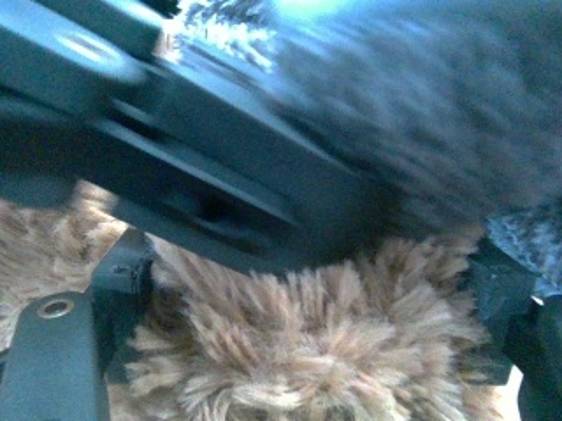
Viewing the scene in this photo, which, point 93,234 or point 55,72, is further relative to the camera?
point 93,234

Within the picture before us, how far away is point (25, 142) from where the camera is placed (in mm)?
68

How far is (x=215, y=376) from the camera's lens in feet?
0.255

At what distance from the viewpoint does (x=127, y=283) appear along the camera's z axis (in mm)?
73

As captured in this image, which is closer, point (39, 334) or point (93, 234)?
point (39, 334)

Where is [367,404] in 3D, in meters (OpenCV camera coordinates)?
(0.017, 0.038, 0.075)

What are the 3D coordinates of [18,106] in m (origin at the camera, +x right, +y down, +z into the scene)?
(-0.046, -0.019, 0.064)

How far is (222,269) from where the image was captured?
7.8 centimetres

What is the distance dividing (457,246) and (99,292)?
72 mm

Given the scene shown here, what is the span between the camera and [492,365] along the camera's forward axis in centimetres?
8.1

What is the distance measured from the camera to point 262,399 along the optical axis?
7.5cm

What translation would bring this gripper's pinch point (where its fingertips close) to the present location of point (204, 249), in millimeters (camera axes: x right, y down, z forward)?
(-20, 3, -23)

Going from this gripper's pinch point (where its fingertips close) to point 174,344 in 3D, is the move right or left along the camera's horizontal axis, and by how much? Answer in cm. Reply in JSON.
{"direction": "left", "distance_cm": 2.5}

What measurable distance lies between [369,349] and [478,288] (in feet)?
0.082

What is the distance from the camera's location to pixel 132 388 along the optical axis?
0.078 meters

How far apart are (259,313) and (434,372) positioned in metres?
0.038

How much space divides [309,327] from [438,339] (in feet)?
0.087

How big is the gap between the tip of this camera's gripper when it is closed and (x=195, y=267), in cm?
4.0

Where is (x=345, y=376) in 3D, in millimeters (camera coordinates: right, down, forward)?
(13, 33, 76)

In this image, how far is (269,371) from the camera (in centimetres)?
7.7

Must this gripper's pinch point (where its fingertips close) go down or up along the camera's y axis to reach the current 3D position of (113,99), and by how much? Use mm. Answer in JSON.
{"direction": "up", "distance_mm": 27}

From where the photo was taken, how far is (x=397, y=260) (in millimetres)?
81

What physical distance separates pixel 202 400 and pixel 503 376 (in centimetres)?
6.2

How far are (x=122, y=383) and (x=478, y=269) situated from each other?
0.077 meters
